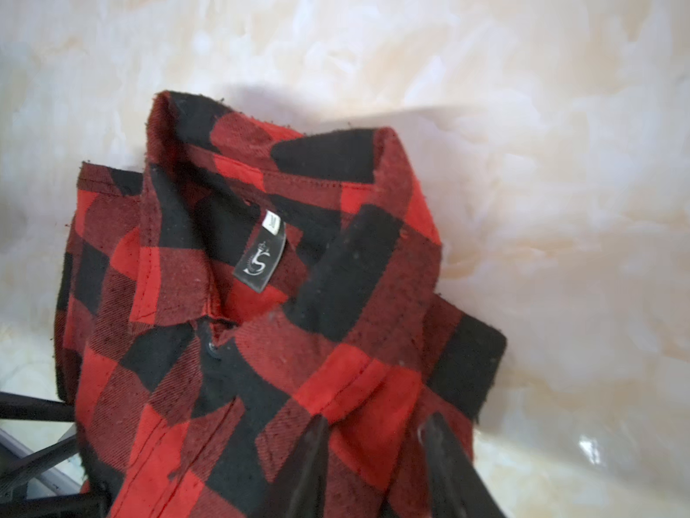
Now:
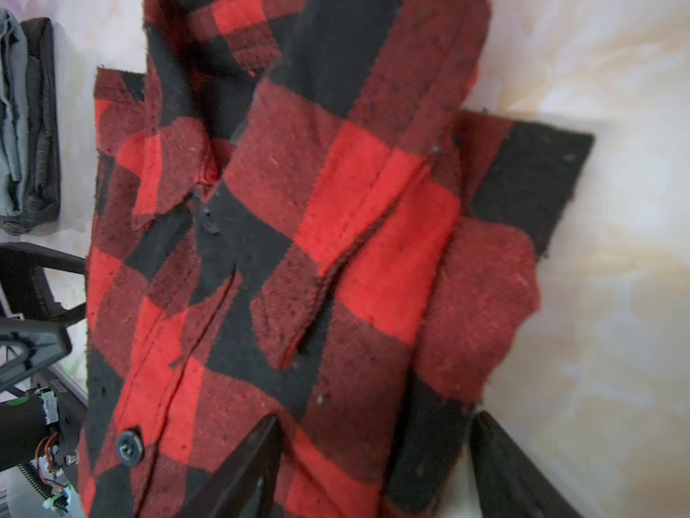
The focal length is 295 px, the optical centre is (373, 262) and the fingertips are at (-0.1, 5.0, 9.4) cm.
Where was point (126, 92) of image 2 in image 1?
[113, 186]
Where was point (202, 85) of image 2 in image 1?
[198, 202]
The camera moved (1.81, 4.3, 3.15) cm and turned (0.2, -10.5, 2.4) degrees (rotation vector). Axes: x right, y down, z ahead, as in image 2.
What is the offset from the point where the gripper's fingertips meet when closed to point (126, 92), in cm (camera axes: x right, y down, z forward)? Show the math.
In image 1: (113, 186)
Lens distortion: small
With the camera's turn undone = (113, 186) rotated by (-0.2, 10.5, -2.4) degrees = (194, 205)
Parallax in y = 205 − 92 = 113 px
Pixels from centre = 205 − 262 = -57 px
Depth = (focal length × move down − pixels from centre × move ahead) ÷ parallax = (295 × 4.3 − (-57) × 3.15) ÷ 113 = (1268.5 − (-179.55)) ÷ 113 = 1448.05 ÷ 113 = 12.8 cm
Right of the camera ≈ -10.8 cm
Down from the camera ≈ -6.9 cm
Offset = (right, down, depth) − fingertips = (-10.8, -6.9, 12.8) − (-0.1, 5.0, 9.4) = (-10.7, -11.9, 3.4) cm
Between the fingers? no
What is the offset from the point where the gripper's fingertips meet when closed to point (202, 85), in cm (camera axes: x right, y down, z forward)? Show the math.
In image 1: (198, 202)
Lens distortion: small
With the camera's turn undone = (198, 202) rotated by (-0.2, 10.5, -2.4) degrees = (263, 214)
Parallax in y = 214 − 85 = 129 px
Pixels from centre = 214 − 262 = -48 px
Depth = (focal length × move down − pixels from centre × move ahead) ÷ parallax = (295 × 4.3 − (-48) × 3.15) ÷ 129 = (1268.5 − (-151.2)) ÷ 129 = 1419.7 ÷ 129 = 11.0 cm
Right of the camera ≈ -6.4 cm
Down from the camera ≈ -6.2 cm
Offset = (right, down, depth) − fingertips = (-6.4, -6.2, 11.0) − (-0.1, 5.0, 9.4) = (-6.3, -11.2, 1.6) cm
Between the fingers? no
